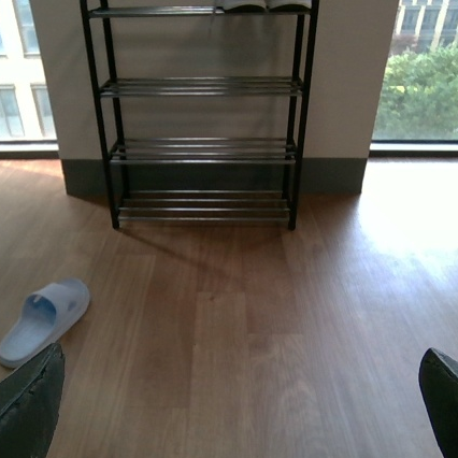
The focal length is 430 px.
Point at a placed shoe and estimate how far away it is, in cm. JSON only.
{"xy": [53, 309], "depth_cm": 83.9}
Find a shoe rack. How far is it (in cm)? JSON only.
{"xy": [203, 204], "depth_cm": 131.1}
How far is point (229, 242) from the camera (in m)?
1.13
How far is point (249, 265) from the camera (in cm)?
103.3
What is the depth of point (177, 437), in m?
0.65
